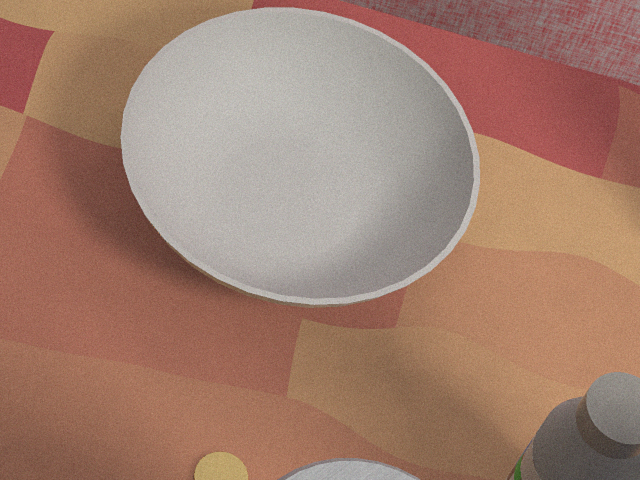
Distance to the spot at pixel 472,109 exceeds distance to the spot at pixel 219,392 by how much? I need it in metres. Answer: 0.111m.
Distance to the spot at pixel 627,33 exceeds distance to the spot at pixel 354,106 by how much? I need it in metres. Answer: 0.226m.
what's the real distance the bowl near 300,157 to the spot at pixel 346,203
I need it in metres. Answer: 0.033m.
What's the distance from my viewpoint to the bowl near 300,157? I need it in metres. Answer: 0.765m.
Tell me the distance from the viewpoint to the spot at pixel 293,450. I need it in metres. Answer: 0.685m.
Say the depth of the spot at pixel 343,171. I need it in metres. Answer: 0.765m.
